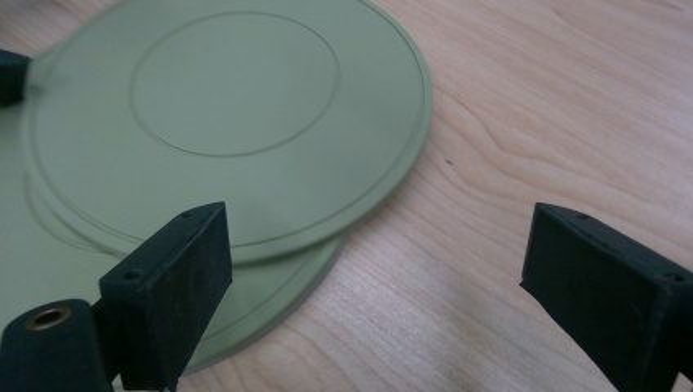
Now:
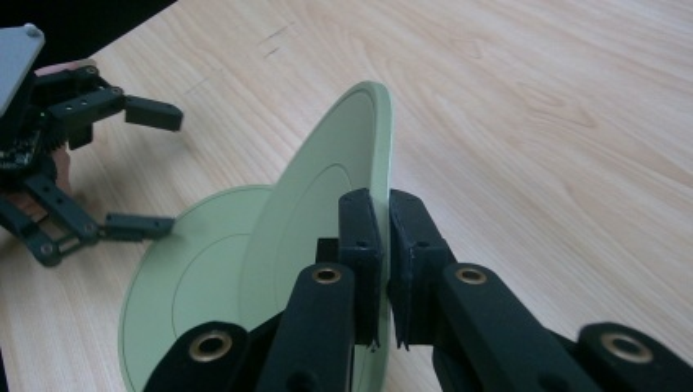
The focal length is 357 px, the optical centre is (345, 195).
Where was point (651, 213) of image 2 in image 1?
[641, 28]
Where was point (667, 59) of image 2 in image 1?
out of view
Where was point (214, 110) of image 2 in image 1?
out of view
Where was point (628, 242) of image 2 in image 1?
[632, 52]
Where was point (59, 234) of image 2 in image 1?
out of view
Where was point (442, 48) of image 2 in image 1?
out of view
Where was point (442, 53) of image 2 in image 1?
out of view
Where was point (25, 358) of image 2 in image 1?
out of view
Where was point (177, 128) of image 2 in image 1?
out of view
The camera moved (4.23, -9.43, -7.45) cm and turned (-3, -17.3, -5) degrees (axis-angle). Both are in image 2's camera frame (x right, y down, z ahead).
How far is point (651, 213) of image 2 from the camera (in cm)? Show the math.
Match in image 1: (641, 28)
Lens distortion: small
With the camera's turn undone = (641, 28) rotated by (3, 17.3, 5) degrees = (936, -29)
Disparity in x = 936 - 651 = 285 px
Pixels from centre = 936 - 345 = 591 px
Depth = (focal length * move right - pixels from centre * move ahead) / disparity = (357 * 4.23 - 591 * (-7.45)) / 285 = (1510.11 - (-4402.95)) / 285 = 5913.06 / 285 = 20.7 cm
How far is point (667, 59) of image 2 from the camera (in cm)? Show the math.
Match in image 1: out of view, so can't triangulate
Depth by eye ≈ 25.0 cm
